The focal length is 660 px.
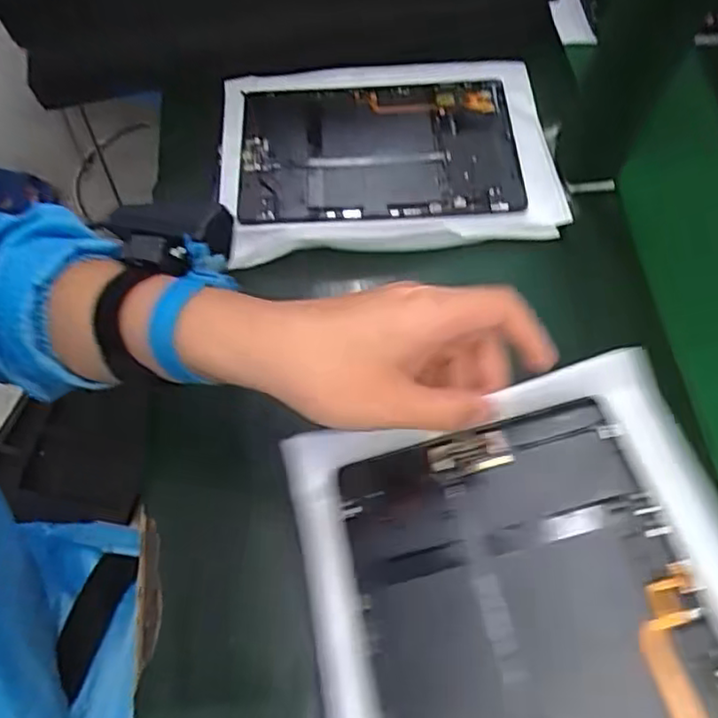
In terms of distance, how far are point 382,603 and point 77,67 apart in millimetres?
552

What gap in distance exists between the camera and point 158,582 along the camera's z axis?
16.87 inches

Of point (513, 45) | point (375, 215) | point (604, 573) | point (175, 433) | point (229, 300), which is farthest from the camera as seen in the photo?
point (513, 45)

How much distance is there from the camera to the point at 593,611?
30.3 cm

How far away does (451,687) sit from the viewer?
0.296 m

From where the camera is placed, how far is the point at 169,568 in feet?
1.421

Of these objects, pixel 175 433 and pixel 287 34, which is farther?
pixel 287 34

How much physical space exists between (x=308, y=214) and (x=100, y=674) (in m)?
0.401

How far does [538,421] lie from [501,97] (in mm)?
376

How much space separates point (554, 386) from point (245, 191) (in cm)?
34.9

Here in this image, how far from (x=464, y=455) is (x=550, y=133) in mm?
362

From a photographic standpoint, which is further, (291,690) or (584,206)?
(584,206)

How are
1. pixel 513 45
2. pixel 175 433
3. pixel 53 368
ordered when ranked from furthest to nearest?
1. pixel 513 45
2. pixel 175 433
3. pixel 53 368

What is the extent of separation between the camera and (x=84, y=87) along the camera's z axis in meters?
0.634

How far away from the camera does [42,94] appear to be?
0.682 metres

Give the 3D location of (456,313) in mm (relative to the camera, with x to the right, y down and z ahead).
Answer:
(48, -22, 320)

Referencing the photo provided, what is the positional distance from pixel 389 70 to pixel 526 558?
0.514 m

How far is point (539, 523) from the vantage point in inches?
13.18

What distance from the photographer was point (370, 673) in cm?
30.5

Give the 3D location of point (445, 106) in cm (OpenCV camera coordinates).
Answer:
(8.3, -24.2, 63.0)

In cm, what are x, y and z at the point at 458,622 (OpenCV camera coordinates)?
(4.8, 12.6, 31.3)

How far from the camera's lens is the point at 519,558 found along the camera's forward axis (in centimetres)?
32.6
